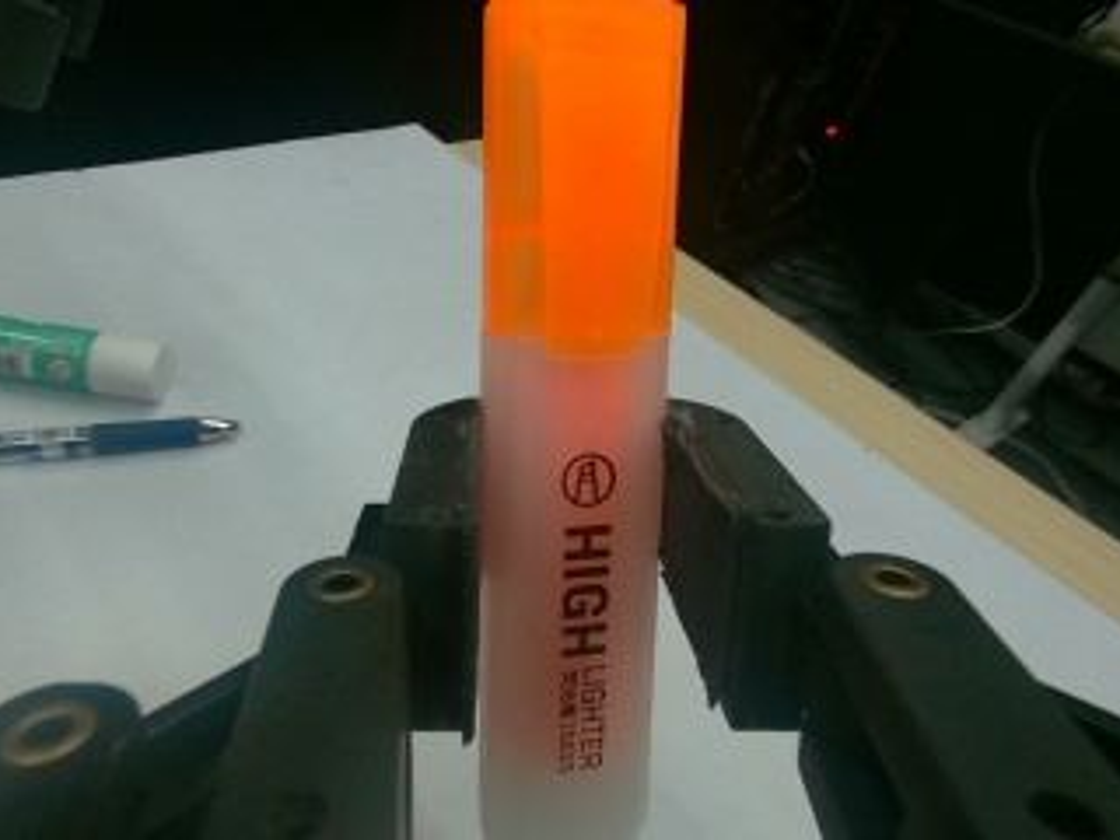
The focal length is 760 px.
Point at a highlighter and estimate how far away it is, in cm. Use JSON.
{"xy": [582, 57], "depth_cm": 7.5}
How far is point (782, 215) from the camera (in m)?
1.84
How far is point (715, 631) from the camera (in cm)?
7.9
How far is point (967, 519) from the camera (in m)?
0.36
